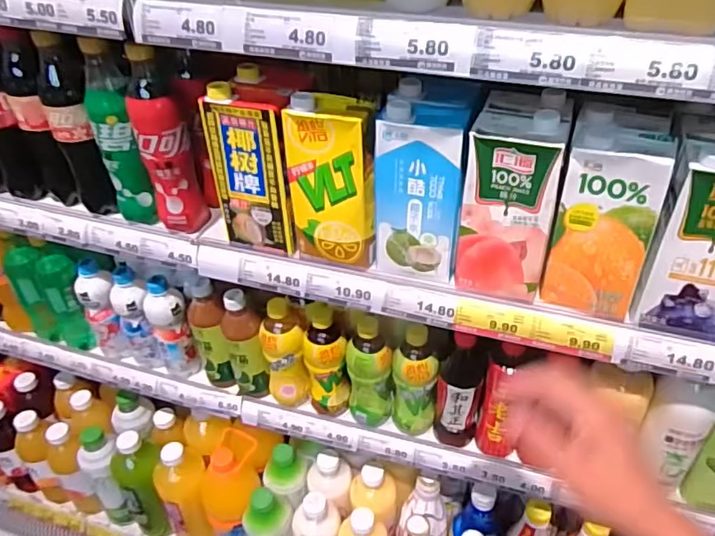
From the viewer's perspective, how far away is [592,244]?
0.562m

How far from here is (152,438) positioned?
1080mm

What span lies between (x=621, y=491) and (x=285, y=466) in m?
0.736

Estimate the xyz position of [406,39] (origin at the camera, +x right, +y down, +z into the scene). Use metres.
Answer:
(0.043, -0.197, 0.482)

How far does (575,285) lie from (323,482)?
2.088ft

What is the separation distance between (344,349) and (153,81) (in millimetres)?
421

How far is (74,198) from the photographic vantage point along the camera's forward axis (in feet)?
2.581

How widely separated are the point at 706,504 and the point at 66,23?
3.158 ft

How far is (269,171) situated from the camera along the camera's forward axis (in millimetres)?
643

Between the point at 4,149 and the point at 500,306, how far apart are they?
0.672 metres

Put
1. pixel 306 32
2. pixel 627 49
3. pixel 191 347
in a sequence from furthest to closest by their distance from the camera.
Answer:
pixel 191 347 → pixel 306 32 → pixel 627 49

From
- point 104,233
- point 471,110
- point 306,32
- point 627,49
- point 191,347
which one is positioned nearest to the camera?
point 627,49

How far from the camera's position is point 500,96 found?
61.5cm

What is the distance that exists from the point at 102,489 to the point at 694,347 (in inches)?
41.33

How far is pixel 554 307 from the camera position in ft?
2.041

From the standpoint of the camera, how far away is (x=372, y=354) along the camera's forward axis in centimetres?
77.9

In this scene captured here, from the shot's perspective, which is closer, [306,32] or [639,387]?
[306,32]

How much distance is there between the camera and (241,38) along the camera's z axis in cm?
53.0

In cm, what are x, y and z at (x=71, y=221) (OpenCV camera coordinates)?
(-39.1, -6.4, 78.8)

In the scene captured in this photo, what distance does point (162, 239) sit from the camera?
74.4 cm

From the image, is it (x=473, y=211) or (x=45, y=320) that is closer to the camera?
(x=473, y=211)

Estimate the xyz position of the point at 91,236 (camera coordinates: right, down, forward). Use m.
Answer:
(-0.359, -0.043, 0.779)
